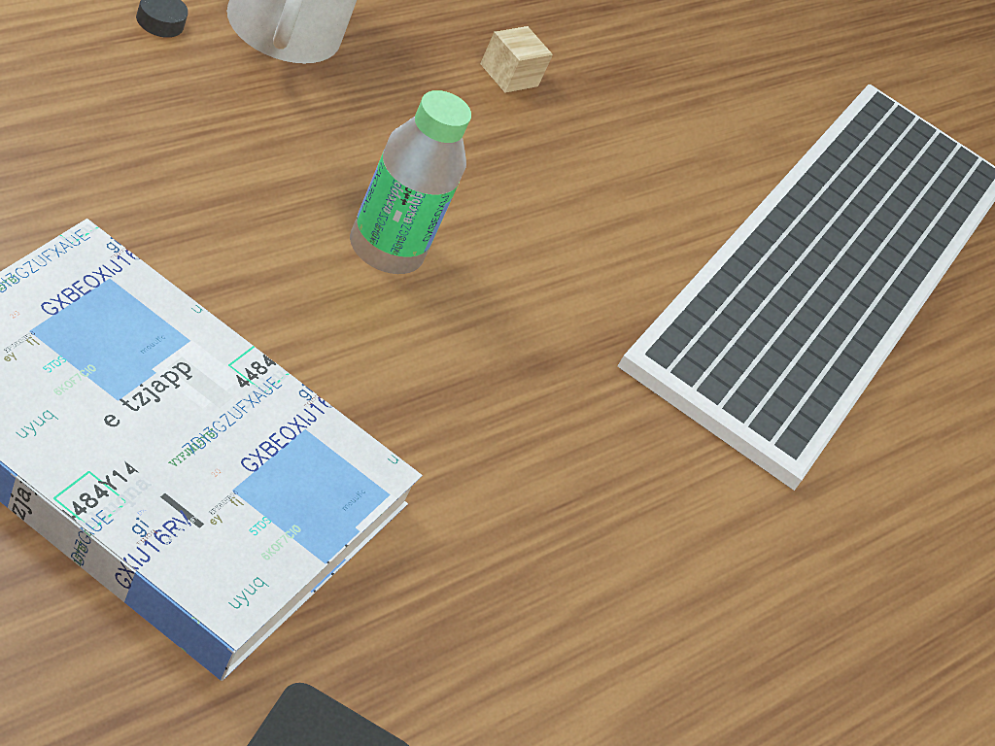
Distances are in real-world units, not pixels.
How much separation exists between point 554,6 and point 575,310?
1.063 ft

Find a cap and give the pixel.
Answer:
[162,16]

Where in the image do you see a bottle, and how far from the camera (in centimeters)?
(413, 186), 108.3 centimeters

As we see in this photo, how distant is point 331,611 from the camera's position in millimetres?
946

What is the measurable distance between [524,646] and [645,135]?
1.556 ft

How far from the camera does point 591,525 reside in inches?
41.29

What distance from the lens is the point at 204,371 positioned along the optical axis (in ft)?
3.25

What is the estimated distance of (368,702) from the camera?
0.92m

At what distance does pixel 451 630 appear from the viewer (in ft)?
3.16

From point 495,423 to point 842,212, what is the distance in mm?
367

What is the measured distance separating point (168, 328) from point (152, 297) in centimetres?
2.3

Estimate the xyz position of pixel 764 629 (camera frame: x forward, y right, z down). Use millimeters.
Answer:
(1042, 148, 143)

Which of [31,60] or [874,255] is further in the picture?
[874,255]

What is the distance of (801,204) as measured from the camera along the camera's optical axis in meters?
1.30

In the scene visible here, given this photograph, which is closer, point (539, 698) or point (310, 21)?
point (539, 698)

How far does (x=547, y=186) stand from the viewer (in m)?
1.24

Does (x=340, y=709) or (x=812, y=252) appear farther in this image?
(x=812, y=252)

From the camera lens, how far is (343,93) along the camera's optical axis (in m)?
1.23

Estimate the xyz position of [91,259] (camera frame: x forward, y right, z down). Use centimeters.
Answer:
(101.6, -22.0, -6.1)
